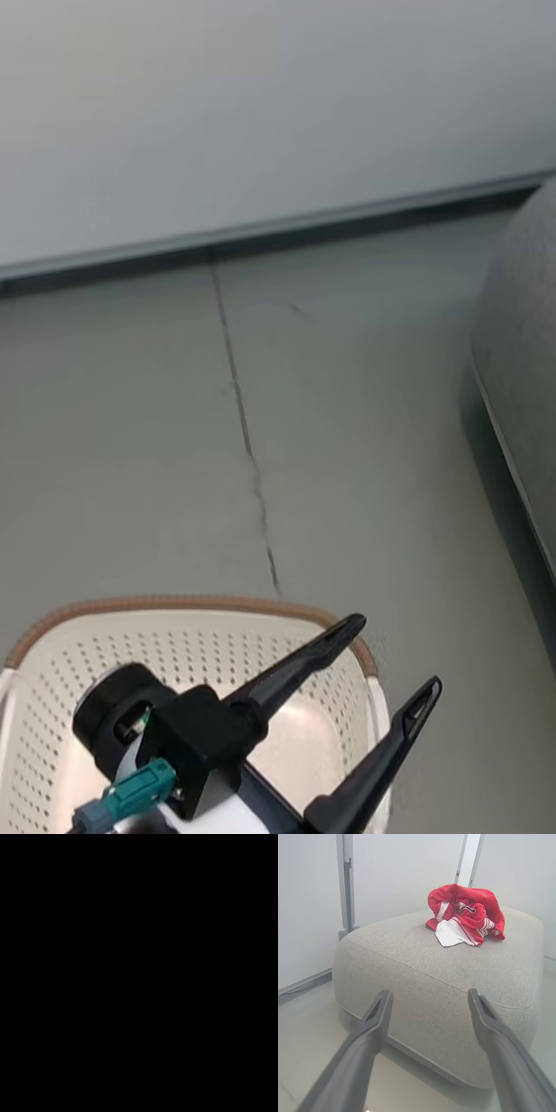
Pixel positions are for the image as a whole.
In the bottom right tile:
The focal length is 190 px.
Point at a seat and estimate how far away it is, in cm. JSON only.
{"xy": [433, 988], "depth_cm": 41.2}
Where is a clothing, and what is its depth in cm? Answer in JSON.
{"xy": [466, 912], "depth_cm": 51.8}
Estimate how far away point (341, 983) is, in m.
0.545
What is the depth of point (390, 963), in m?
0.454
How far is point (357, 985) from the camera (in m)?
0.509
